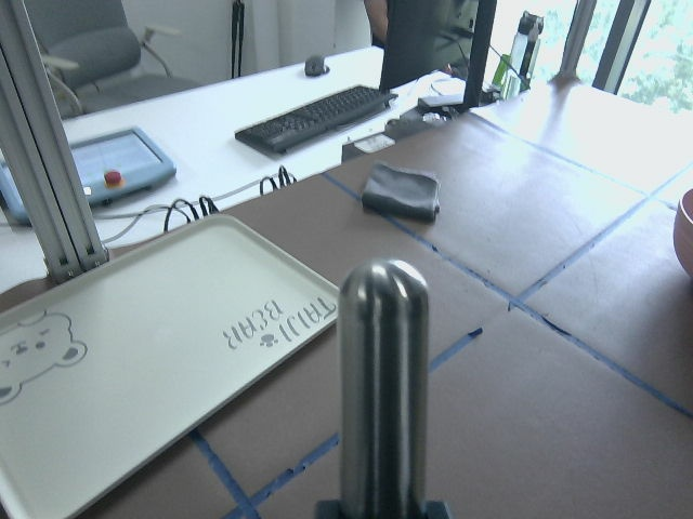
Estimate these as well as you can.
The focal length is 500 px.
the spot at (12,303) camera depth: 58.7 centimetres
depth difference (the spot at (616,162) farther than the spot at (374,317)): 84.3 centimetres
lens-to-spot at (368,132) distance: 122.2 centimetres
